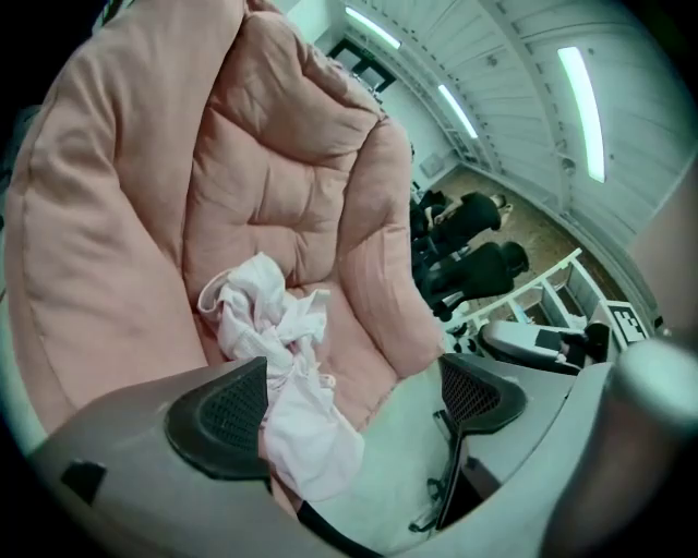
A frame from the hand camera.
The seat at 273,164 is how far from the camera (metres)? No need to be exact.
0.24
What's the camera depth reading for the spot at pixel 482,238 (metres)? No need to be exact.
2.55
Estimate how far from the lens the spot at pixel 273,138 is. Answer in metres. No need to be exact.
0.21
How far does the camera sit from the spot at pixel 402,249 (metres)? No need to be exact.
0.44
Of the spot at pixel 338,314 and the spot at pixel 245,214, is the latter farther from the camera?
No.
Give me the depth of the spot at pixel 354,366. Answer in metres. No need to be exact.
0.38
